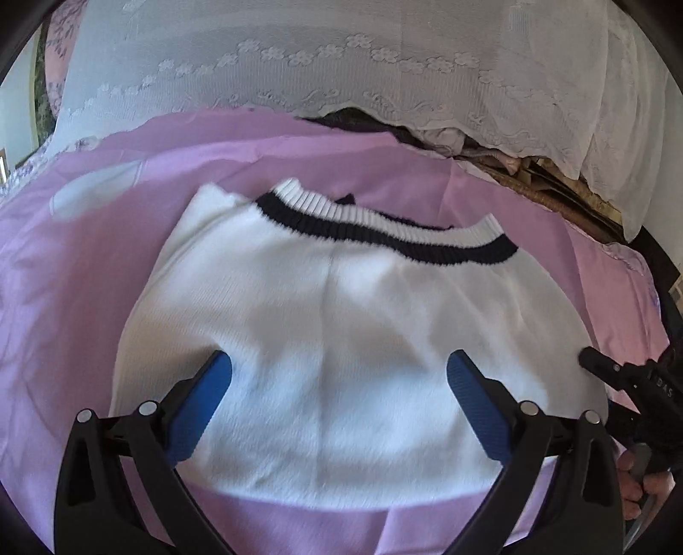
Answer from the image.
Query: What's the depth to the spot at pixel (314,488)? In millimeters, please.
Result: roughly 90 millimeters
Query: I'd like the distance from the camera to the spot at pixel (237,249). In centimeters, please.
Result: roughly 17.4 centimeters
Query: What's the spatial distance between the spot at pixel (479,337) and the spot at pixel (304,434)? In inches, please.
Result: roughly 4.9 inches
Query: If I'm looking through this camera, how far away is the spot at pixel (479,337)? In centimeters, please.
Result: roughly 15.4 centimeters
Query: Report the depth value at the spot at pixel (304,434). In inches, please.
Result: roughly 4.3 inches
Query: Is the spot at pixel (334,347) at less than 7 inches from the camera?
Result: yes
